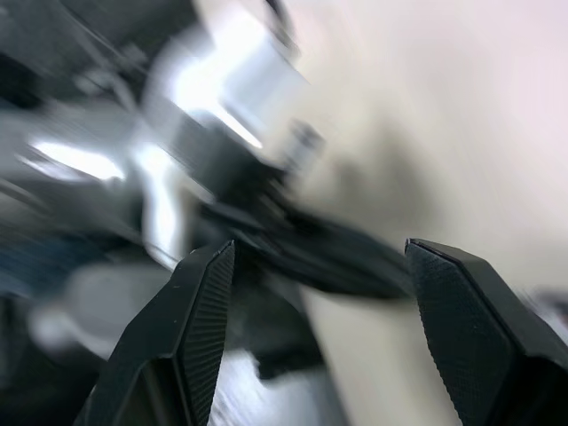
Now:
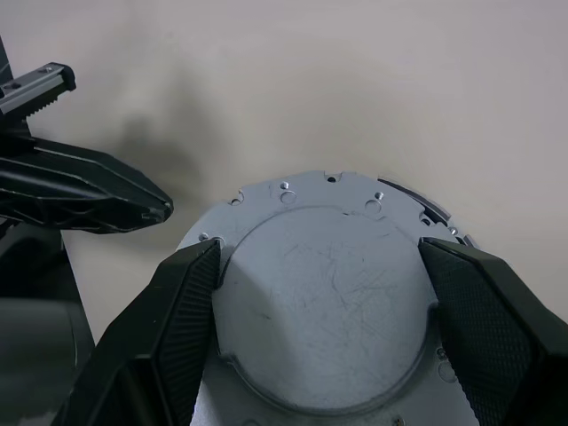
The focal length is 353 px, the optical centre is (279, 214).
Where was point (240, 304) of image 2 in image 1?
out of view
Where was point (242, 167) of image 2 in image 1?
[461, 241]
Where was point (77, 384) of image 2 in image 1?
on the gripper
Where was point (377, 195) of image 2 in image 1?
out of view
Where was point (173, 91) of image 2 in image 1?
[388, 141]
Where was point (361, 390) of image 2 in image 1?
out of view
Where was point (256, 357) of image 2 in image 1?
out of view
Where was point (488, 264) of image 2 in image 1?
on the gripper
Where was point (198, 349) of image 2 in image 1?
on the gripper
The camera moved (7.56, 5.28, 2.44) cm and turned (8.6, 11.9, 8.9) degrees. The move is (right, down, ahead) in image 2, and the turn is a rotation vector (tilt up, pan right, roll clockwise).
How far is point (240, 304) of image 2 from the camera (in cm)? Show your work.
Same point in image 1: out of view, so can't triangulate
Estimated depth ≈ 8.8 cm
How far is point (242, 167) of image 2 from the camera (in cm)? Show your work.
Same point in image 1: (461, 241)
Lens distortion: small
Corrected for the turn = (461, 241) rotated by (-8.6, -11.9, -8.9) degrees = (384, 269)
Parallax in x = 384 - 242 = 142 px
Pixels from centre = 384 - 279 = 105 px
Depth = (focal length * move right - pixels from centre * move ahead) / parallax = (353 * 7.56 - 105 * 2.44) / 142 = (2668.68 - 256.2) / 142 = 2412.48 / 142 = 17.0 cm
